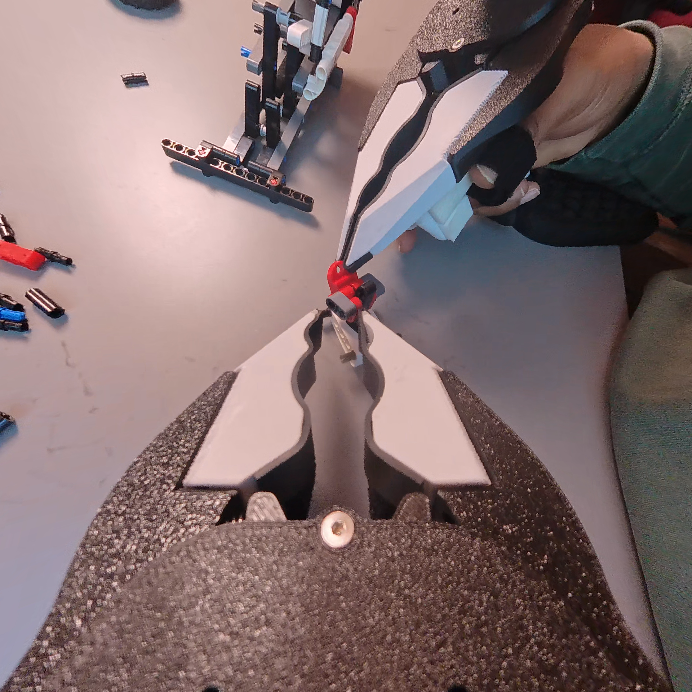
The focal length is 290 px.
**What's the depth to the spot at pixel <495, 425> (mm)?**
Approx. 78 mm.

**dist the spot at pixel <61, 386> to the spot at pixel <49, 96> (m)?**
Approx. 0.202 m.

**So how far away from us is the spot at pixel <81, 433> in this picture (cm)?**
Approx. 13.5 cm.

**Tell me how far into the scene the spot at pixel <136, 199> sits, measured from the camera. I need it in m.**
Approx. 0.182 m.

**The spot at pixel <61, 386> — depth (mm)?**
Approx. 139 mm.

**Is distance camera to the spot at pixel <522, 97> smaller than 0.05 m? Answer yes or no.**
No.

